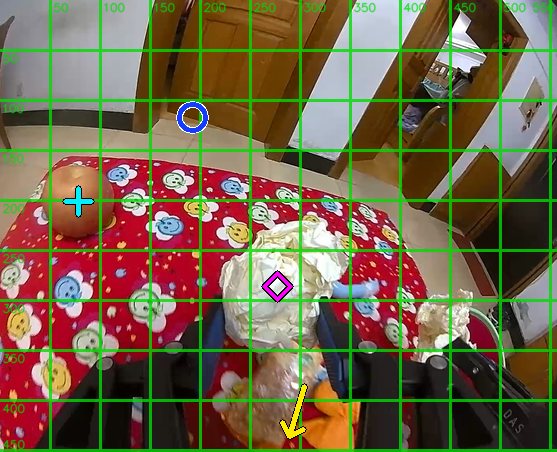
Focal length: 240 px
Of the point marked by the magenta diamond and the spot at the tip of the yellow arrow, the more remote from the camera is the spot at the tip of the yellow arrow.
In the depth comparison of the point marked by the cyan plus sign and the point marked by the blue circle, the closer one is the point marked by the cyan plus sign.
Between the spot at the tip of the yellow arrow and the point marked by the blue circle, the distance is 1.80 m.
